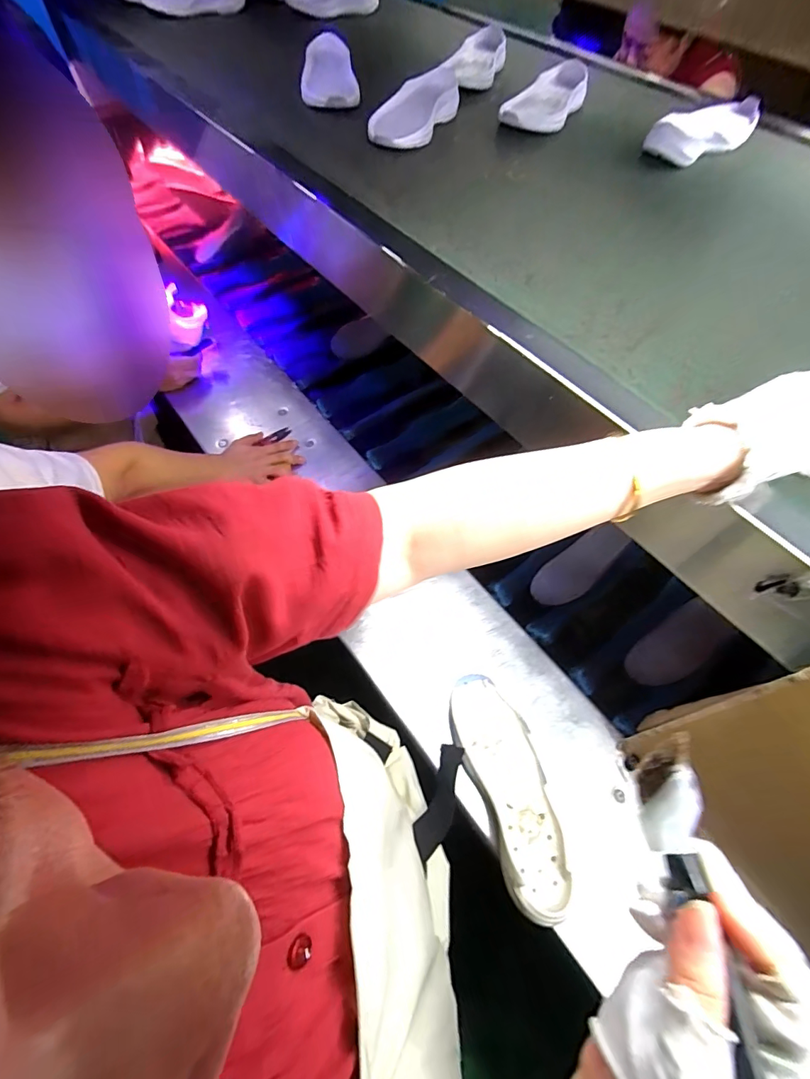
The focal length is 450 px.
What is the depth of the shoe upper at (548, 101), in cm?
72.1
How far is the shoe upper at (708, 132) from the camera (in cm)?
67.7
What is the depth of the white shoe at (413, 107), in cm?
67.8
